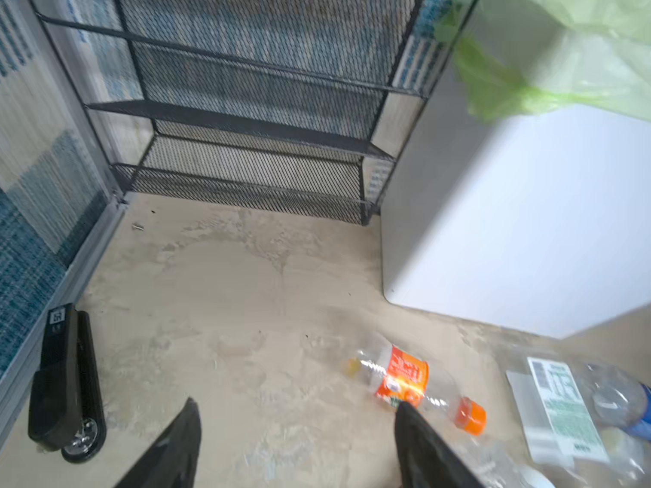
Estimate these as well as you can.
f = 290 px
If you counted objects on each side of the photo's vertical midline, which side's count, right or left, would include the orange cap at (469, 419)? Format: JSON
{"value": "right"}
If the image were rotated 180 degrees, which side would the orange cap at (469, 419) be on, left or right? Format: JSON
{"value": "left"}
